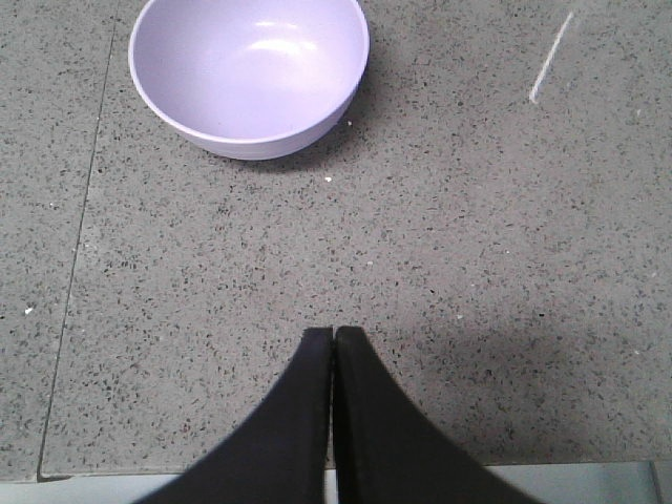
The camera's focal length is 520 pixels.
Determine if the end effector, advanced 10 centimeters along its pointing direction, would still be short of the bowl at (249, 72). Reply YES or NO.
=> YES.
Report the horizontal and vertical correction that brings the gripper in line with the bowl at (249, 72). [cm]
=> Left 5.4 centimeters, then up 4.7 centimeters.
